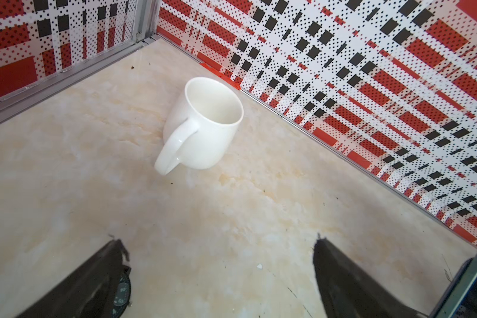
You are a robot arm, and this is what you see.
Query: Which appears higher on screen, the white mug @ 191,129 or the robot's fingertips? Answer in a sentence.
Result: In the frame, the white mug @ 191,129 appears higher than the robot's fingertips.
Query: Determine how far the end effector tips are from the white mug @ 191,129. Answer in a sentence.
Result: The white mug @ 191,129 is located 13.8 centimeters from the end effector's fingertips.
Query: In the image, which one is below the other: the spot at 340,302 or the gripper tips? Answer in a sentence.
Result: In the image, the spot at 340,302 is below the gripper tips.
